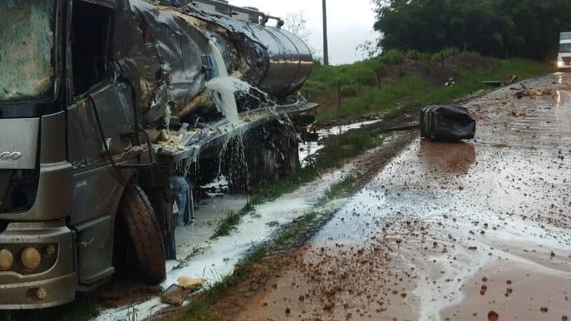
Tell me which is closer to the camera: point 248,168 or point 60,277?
point 60,277

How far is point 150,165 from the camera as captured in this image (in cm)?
594

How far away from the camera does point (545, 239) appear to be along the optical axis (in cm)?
711

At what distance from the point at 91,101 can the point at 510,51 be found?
48.8 meters

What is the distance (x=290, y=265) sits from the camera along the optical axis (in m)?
6.38

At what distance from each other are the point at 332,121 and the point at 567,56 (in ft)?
91.4

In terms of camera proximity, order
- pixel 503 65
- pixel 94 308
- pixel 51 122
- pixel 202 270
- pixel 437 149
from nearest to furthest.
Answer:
pixel 51 122
pixel 94 308
pixel 202 270
pixel 437 149
pixel 503 65

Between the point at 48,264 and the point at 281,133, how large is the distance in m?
7.31

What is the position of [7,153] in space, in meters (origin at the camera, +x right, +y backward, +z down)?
(-1.78, -4.38, -0.04)

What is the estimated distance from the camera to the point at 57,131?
457 centimetres

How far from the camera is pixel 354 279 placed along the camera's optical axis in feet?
19.5

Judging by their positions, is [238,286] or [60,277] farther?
[238,286]

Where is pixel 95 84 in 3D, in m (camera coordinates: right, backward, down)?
(-1.45, -5.26, -0.58)

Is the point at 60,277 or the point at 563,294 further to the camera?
the point at 563,294

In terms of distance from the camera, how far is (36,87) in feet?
14.9

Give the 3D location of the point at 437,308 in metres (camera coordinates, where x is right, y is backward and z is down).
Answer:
(1.09, -5.24, 1.06)

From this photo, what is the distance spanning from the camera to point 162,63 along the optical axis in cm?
669

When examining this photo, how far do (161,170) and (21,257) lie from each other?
1.85 m

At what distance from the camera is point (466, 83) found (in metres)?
32.8

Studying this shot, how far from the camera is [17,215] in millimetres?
4453

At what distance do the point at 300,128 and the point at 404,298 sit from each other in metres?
7.38

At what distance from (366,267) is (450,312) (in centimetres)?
122

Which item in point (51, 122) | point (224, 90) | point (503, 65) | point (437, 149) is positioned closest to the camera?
point (51, 122)
